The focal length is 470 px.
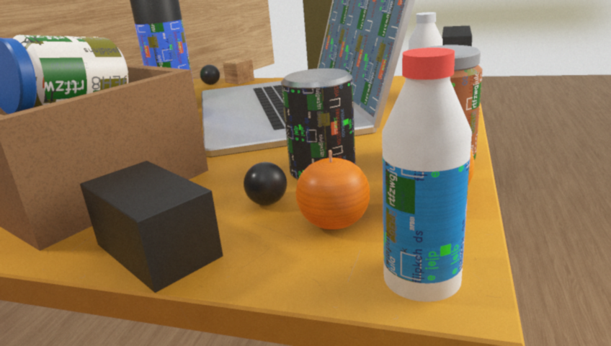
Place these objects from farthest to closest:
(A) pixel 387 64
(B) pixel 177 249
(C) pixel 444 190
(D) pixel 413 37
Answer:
(D) pixel 413 37, (A) pixel 387 64, (B) pixel 177 249, (C) pixel 444 190

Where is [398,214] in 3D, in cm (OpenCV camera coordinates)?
(6.0, 2.6, 29.8)

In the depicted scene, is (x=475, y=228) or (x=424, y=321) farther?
(x=475, y=228)

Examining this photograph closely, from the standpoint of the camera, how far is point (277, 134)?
2.044 feet

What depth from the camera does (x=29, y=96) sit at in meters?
0.447

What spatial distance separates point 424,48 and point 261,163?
0.211 m

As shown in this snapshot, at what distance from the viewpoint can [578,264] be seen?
1.816m

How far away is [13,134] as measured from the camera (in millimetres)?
381

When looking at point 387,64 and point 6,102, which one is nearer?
point 6,102

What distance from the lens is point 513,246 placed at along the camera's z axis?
6.417 feet

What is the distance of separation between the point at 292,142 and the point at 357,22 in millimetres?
335

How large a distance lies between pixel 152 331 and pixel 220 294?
147.5 cm

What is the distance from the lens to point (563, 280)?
1.737 meters

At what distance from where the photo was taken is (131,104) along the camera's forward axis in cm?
46.1

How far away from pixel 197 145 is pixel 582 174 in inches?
100.79

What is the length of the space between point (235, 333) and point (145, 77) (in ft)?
1.100

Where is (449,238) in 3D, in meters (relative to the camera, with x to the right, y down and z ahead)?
(0.092, 0.042, 0.297)

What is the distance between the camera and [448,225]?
0.962ft

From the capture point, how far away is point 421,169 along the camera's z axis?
0.277m

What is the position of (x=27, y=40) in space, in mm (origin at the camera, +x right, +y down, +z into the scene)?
(-270, -129, 452)

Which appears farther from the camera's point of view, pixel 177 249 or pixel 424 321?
pixel 177 249

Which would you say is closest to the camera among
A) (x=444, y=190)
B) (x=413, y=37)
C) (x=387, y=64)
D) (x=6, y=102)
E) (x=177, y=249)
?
(x=444, y=190)

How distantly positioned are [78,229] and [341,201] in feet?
0.832
